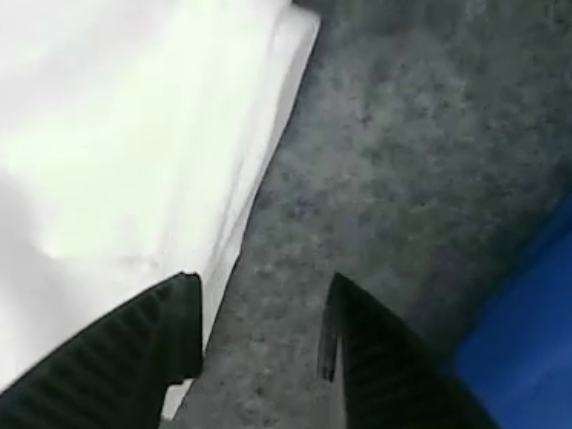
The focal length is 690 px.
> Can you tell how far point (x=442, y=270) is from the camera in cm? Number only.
19.9
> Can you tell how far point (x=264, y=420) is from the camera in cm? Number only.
22.8
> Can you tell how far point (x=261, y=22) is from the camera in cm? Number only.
16.4
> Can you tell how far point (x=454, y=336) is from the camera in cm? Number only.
21.1
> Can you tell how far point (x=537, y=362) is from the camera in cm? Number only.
17.8
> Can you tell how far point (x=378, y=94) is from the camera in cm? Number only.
17.3
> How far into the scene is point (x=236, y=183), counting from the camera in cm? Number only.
18.5
